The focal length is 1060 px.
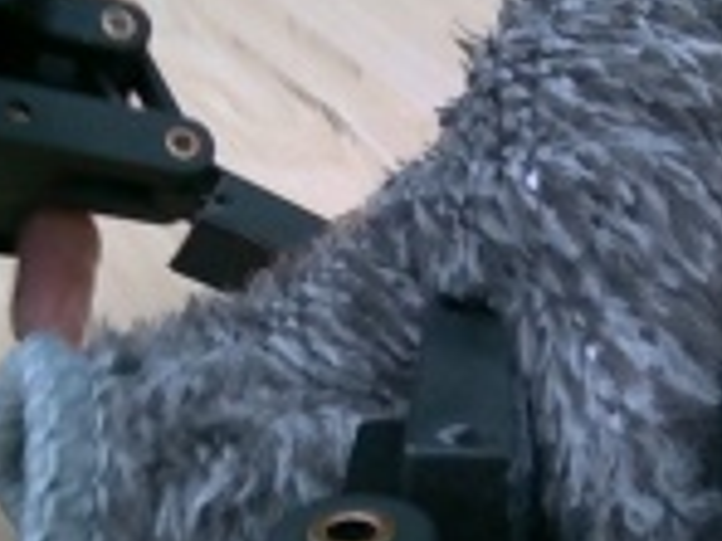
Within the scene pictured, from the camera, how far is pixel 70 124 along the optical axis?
6.48 inches

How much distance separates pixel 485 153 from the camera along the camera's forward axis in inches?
3.67

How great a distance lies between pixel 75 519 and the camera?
0.315 ft

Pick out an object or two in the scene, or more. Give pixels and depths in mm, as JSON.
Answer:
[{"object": "grey furry cover", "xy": [631, 163], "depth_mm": 88}]

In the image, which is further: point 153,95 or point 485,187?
point 153,95

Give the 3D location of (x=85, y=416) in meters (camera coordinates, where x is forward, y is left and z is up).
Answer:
(0.100, 0.025, -0.013)

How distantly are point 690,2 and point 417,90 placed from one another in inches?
12.36

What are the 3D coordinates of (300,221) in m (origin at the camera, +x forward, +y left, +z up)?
(0.176, 0.009, 0.008)

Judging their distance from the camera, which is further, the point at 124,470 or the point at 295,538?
the point at 124,470

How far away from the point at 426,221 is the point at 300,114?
311mm

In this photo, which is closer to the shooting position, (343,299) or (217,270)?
(343,299)

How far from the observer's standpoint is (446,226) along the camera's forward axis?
0.307 feet

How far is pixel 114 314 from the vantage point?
33.1 centimetres

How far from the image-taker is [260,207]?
0.17m

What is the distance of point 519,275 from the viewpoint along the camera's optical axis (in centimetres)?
9.0

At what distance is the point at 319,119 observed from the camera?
39.7 cm

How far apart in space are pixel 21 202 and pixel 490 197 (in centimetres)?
10.3

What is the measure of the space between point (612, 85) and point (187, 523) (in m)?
0.05
